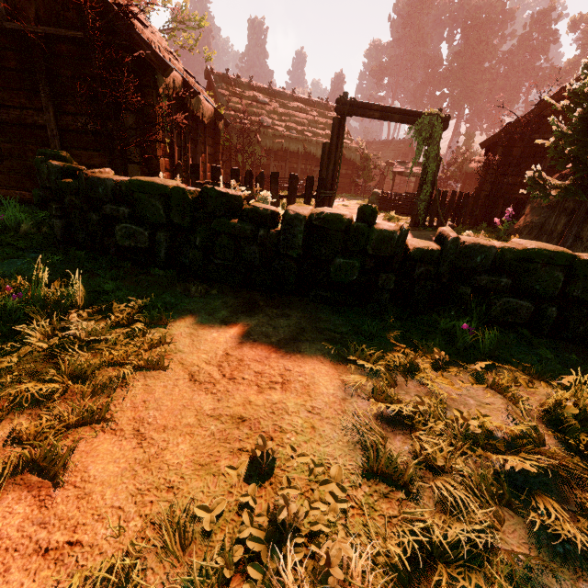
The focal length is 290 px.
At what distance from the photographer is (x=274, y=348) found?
2.50m

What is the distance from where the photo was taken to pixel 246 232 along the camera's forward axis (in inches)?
133

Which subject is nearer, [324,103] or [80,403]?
[80,403]

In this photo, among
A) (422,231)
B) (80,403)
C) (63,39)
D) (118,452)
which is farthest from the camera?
(422,231)

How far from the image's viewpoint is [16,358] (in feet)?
7.03

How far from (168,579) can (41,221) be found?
22.2 ft

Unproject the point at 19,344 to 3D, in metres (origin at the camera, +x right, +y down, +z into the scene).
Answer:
(-2.18, 0.40, 2.33)

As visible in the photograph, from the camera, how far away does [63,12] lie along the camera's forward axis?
6.48 m

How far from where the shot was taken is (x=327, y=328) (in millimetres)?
2844

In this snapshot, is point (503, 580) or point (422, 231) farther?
point (422, 231)

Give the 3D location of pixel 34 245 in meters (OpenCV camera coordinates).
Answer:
(-3.74, -0.69, 4.23)

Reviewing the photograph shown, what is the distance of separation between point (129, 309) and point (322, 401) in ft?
6.85

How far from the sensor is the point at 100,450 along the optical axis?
1.60m

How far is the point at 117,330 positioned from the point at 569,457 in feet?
10.9

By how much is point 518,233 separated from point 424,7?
7733 centimetres

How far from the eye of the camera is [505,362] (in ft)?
8.67

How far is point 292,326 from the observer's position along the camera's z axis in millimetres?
2885

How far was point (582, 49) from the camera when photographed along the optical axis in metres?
48.6

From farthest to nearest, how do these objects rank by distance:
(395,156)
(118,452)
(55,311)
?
1. (395,156)
2. (55,311)
3. (118,452)

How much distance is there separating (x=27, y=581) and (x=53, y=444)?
0.58 metres

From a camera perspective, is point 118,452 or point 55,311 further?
point 55,311

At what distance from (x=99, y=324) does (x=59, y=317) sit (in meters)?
0.59

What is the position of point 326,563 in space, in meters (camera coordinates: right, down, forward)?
(0.12, 1.03, 1.12)
